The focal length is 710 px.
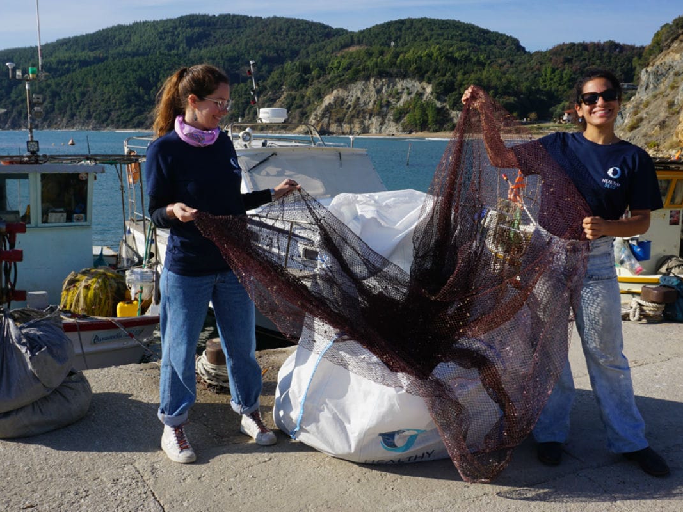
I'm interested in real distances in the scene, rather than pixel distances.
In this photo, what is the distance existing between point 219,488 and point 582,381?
2496 mm

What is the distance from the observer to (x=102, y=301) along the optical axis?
8.31m

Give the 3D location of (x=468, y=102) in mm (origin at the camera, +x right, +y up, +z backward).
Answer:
(671, 808, -3752)

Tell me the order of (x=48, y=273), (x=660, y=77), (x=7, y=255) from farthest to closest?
(x=660, y=77) > (x=48, y=273) > (x=7, y=255)

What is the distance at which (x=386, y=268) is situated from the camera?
3.62 metres

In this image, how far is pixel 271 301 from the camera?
3.29 metres

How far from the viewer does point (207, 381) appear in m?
4.26

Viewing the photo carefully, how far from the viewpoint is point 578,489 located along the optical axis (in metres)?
3.14

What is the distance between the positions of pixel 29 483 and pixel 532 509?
7.01 ft

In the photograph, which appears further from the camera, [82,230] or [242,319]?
[82,230]

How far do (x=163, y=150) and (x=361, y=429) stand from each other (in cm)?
151

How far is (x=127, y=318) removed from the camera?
25.1ft

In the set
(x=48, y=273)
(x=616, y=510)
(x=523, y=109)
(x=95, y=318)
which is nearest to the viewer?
(x=616, y=510)

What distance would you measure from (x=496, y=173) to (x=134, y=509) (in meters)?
2.40

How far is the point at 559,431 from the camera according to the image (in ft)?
11.3

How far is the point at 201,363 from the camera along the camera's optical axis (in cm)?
429

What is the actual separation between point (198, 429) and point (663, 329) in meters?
3.84

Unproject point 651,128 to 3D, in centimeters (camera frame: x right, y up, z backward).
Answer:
(2368, 971, -5420)

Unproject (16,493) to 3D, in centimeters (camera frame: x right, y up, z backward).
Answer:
(-135, -99, -298)

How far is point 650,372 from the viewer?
15.3 feet

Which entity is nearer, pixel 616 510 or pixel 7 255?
pixel 616 510

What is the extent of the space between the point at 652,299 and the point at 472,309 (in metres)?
3.09

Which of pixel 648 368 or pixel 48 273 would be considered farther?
pixel 48 273
